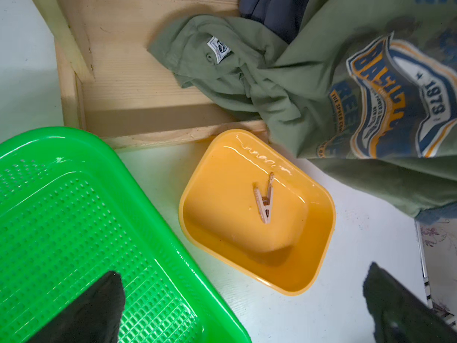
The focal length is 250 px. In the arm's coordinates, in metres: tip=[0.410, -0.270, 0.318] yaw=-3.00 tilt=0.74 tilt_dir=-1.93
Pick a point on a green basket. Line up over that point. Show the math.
Green basket: pixel (10, 233)
Where the gripper would land: (165, 211)
Gap right in the image ≈ -0.176 m
Gap up in the image ≈ -0.016 m
Image right, in the arm's axes = (cos(yaw), sin(yaw)) = (cos(-3.00), sin(-3.00)) = (-0.990, -0.141)
Image up, in the arm's axes = (-sin(yaw), cos(yaw)) = (0.141, -0.990)
Move = gap right × image right + gap up × image up = -0.176 × (-0.990, -0.141) + (-0.016) × (0.141, -0.990) = (0.172, 0.041) m
Goal = tip + move = (0.410, -0.270) + (0.172, 0.041) = (0.582, -0.229) m
Length of the move = √(0.172² + 0.041²) = 0.177 m
Lined up to begin with (within 0.02 m)? 0.177 ≥ 0.02, so no
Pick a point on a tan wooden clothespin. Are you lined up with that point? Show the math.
Tan wooden clothespin: pixel (264, 202)
Where the gripper would land: (165, 211)
Gap right in the image ≈ 0.163 m
Gap up in the image ≈ 0.007 m
Image right, in the arm's axes = (cos(yaw), sin(yaw)) = (cos(-3.00), sin(-3.00)) = (-0.990, -0.141)
Image up, in the arm's axes = (-sin(yaw), cos(yaw)) = (0.141, -0.990)
Move = gap right × image right + gap up × image up = 0.163 × (-0.990, -0.141) + 0.007 × (0.141, -0.990) = (-0.160, -0.030) m
Goal = tip + move = (0.410, -0.270) + (-0.160, -0.030) = (0.250, -0.300) m
Length of the move = √((-0.160)² + (-0.030)²) = 0.163 m
Lined up (within 0.02 m)? 0.163 ≥ 0.02, so no
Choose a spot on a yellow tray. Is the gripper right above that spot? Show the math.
Yellow tray: pixel (276, 252)
Where the gripper would land: (165, 211)
Gap right in the image ≈ 0.188 m
Gap up in the image ≈ -0.072 m
Image right, in the arm's axes = (cos(yaw), sin(yaw)) = (cos(-3.00), sin(-3.00)) = (-0.990, -0.141)
Image up, in the arm's axes = (-sin(yaw), cos(yaw)) = (0.141, -0.990)
Move = gap right × image right + gap up × image up = 0.188 × (-0.990, -0.141) + (-0.072) × (0.141, -0.990) = (-0.196, 0.045) m
Goal = tip + move = (0.410, -0.270) + (-0.196, 0.045) = (0.214, -0.225) m
Length of the move = √((-0.196)² + 0.045²) = 0.201 m
Lined up (within 0.02 m)? 0.201 ≥ 0.02, so no
